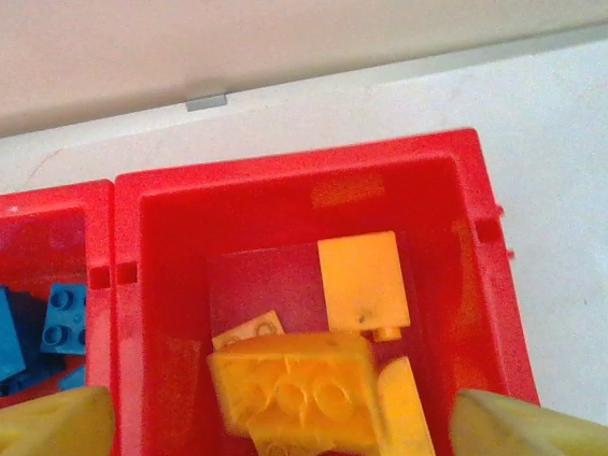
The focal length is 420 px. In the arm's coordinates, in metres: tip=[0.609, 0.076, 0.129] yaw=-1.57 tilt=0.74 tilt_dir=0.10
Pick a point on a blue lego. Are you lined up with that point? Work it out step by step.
Blue lego: pixel (66, 316)
Spot straight below the gripper: (297, 396)
Error right in the picture ≈ -0.106 m
Error up in the picture ≈ 0.032 m
Picture right, in the arm's axes = (cos(yaw), sin(yaw)) = (cos(-1.57), sin(-1.57)) = (0.001, -1.000)
Picture up, in the arm's axes = (-sin(yaw), cos(yaw)) = (1.000, 0.001)
Move = error right × picture right + error up × picture up = -0.106 × (0.001, -1.000) + 0.032 × (1.000, 0.001) = (0.032, 0.106) m
New position = tip + move = (0.609, 0.076) + (0.032, 0.106) = (0.641, 0.182) m
Length of the move = √(0.032² + 0.106²) = 0.111 m
Lined up (within 0.02 m)? 0.111 ≥ 0.02, so no
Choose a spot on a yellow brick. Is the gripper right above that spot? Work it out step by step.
Yellow brick: pixel (359, 266)
Spot straight below the gripper: (297, 396)
Error right in the picture ≈ 0.025 m
Error up in the picture ≈ 0.051 m
Picture right, in the arm's axes = (cos(yaw), sin(yaw)) = (cos(-1.57), sin(-1.57)) = (0.001, -1.000)
Picture up, in the arm's axes = (-sin(yaw), cos(yaw)) = (1.000, 0.001)
Move = error right × picture right + error up × picture up = 0.025 × (0.001, -1.000) + 0.051 × (1.000, 0.001) = (0.051, -0.025) m
New position = tip + move = (0.609, 0.076) + (0.051, -0.025) = (0.660, 0.051) m
Length of the move = √(0.051² + (-0.025)²) = 0.057 m
Lined up (within 0.02 m)? 0.057 ≥ 0.02, so no
